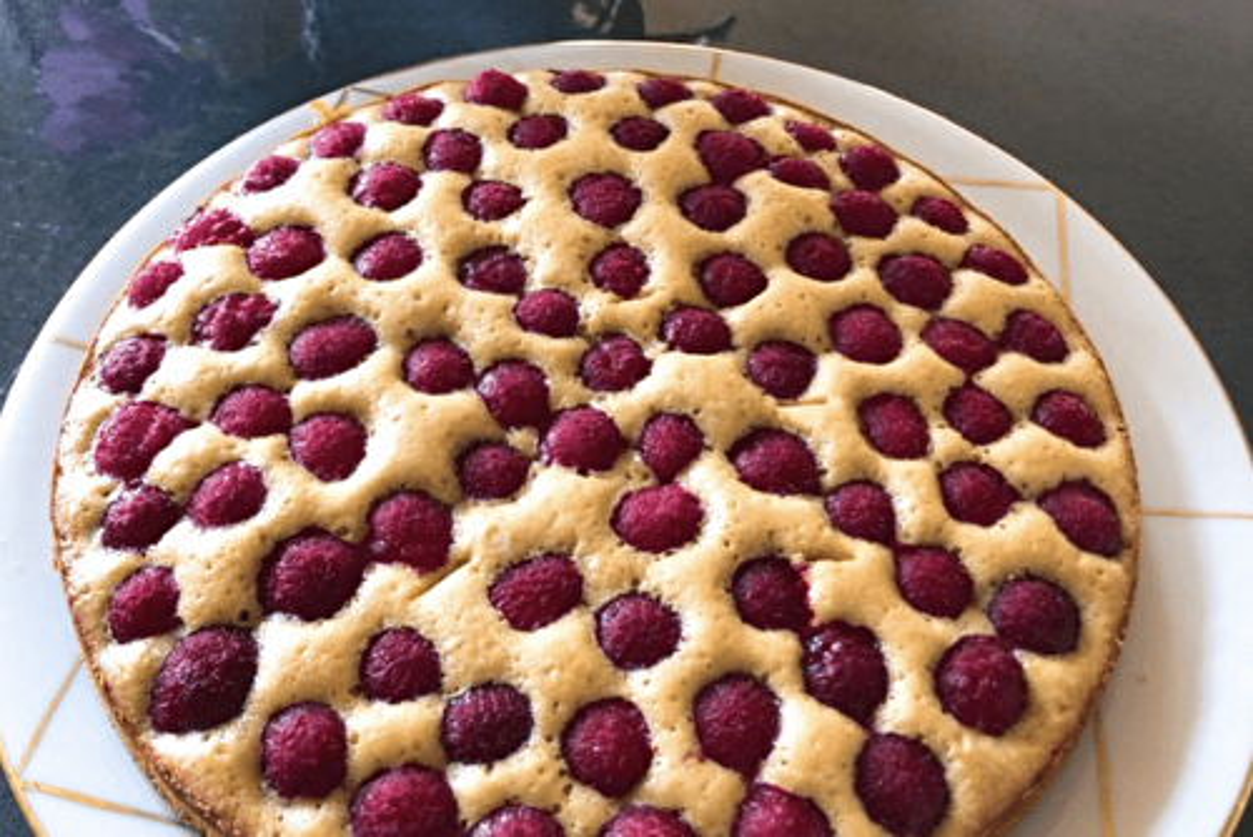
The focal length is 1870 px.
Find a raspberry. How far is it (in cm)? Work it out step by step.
Position in the image: (204, 680)
Opposite edges: (156, 730), (249, 635)
Span in the image = sqrt((249 - 156)^2 + (730 - 635)^2) = 133 px
Real span: about 2.2 cm
Distance = focal length * real span / span in the image = 1870 * 2.2 / 133 = 30.9 cm
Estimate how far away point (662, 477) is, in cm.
33.8
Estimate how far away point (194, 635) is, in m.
0.315
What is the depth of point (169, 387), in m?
0.346
